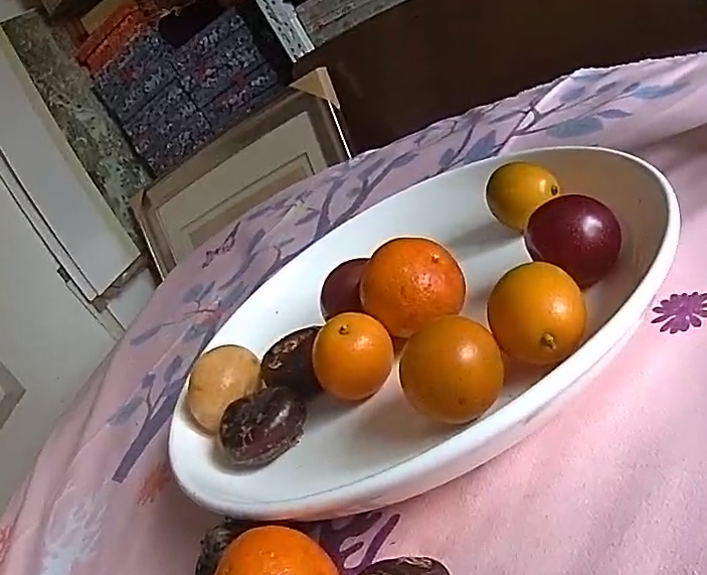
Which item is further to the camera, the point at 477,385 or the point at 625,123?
the point at 625,123

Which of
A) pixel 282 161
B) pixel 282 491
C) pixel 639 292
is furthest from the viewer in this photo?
pixel 282 161

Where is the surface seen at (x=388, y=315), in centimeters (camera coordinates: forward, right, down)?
(26.6, 1.5, 1.2)

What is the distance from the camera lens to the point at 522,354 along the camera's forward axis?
0.208 metres

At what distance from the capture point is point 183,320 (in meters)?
0.572

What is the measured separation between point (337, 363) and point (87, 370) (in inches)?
54.85

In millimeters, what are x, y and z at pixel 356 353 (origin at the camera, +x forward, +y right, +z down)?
(253, 1, 27)

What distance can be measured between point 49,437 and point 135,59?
128.9 centimetres

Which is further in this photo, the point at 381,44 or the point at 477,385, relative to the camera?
the point at 381,44

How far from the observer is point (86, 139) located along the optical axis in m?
1.581

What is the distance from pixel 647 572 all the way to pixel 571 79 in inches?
19.84

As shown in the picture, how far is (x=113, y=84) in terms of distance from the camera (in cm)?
158.7

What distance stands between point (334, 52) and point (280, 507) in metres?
1.217

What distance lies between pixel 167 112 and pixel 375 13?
2.099 feet

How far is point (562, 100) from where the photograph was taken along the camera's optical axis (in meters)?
0.498

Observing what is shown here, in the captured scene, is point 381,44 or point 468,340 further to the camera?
point 381,44

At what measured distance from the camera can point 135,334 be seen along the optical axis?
616 millimetres

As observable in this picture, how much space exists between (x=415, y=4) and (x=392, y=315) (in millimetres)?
1059

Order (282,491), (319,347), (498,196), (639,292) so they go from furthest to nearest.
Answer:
1. (498,196)
2. (319,347)
3. (282,491)
4. (639,292)

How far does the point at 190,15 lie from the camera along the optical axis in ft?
5.143

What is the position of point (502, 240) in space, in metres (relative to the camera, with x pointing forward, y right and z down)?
(0.327, 0.078, -0.026)

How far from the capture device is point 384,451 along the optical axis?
9.11 inches

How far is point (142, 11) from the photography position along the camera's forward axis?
148.6 centimetres
